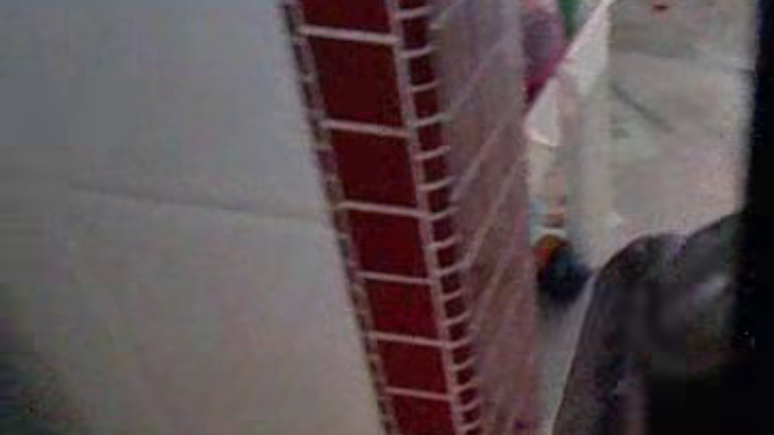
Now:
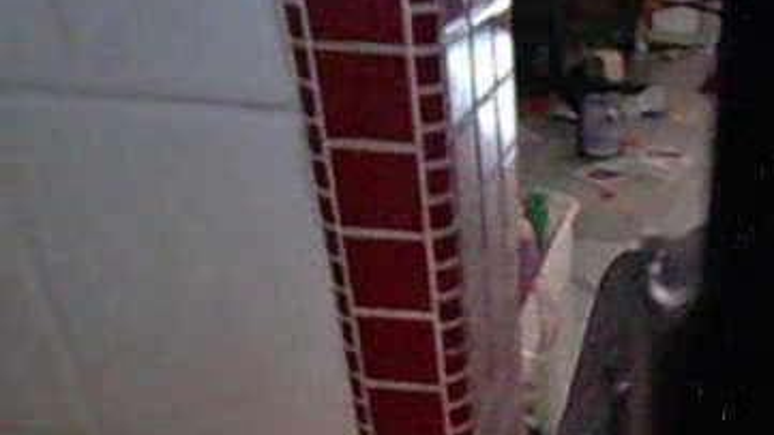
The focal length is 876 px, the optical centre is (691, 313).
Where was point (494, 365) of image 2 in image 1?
[482, 125]
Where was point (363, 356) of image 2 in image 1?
[320, 93]
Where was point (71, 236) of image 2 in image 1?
out of view
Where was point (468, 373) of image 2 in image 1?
[442, 122]
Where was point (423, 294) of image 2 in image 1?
[382, 14]
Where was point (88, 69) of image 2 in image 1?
out of view
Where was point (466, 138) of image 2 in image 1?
out of view
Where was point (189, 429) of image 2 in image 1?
[144, 176]
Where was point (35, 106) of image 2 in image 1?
out of view
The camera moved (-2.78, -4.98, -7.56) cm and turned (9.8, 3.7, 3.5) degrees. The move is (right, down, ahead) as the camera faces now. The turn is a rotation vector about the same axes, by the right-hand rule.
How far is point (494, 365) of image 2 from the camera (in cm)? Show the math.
Same point in image 1: (482, 125)
Lens distortion: small
With the camera's turn undone = (482, 125) rotated by (-9.8, -3.7, -3.5) degrees = (419, 290)
Shift in x = 419 − 494 = -75 px
Pixels from centre = 419 − 691 = -272 px
Depth = (focal length × move right − pixels from centre × move ahead) / shift = (876 × (-2.78) − (-272) × (-7.56)) / (-75) = (-2435.28 − 2056.32) / (-75) = -4491.6 / (-75) = 59.9 cm
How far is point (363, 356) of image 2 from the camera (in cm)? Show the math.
Same point in image 1: (320, 93)
Lens distortion: small
With the camera's turn undone = (320, 93) rotated by (-9.8, -3.7, -3.5) degrees = (254, 268)
Shift in x = 254 − 363 = -109 px
Pixels from centre = 254 − 691 = -437 px
Depth = (focal length × move right − pixels from centre × move ahead) / shift = (876 × (-2.78) − (-437) × (-7.56)) / (-109) = (-2435.28 − 3303.72) / (-109) = -5739 / (-109) = 52.7 cm
